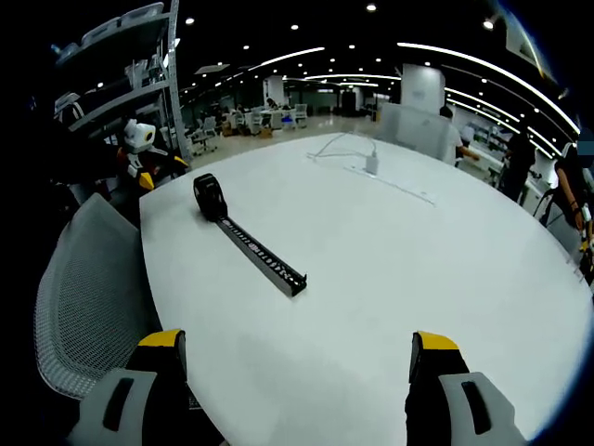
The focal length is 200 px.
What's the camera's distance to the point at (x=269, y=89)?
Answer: 455.3 centimetres
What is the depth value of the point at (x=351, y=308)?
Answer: 21.1 centimetres
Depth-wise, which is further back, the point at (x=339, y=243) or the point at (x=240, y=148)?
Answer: the point at (x=240, y=148)
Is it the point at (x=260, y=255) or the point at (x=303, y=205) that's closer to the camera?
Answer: the point at (x=260, y=255)
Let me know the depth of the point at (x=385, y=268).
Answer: 25.2 centimetres
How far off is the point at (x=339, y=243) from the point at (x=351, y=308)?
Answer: 10.9 centimetres
